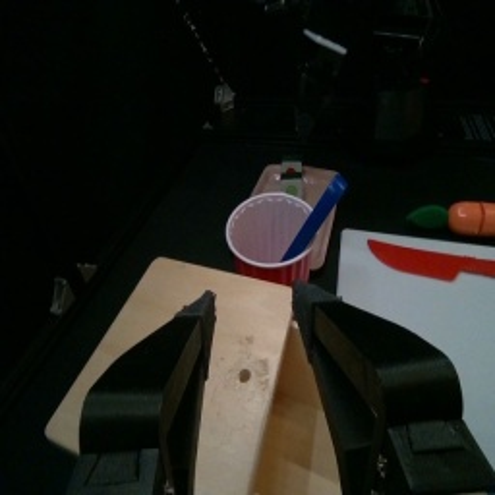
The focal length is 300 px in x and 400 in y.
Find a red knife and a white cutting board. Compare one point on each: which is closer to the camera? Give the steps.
Red knife: pixel (410, 260), depth ≈ 37.8 cm
White cutting board: pixel (457, 318), depth ≈ 32.2 cm
Depths: 32.2 < 37.8
Closer: white cutting board
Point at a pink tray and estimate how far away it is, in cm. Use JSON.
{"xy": [316, 180], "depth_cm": 51.6}
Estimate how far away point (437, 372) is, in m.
0.073
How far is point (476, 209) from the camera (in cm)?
37.1
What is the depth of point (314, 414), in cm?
27.4
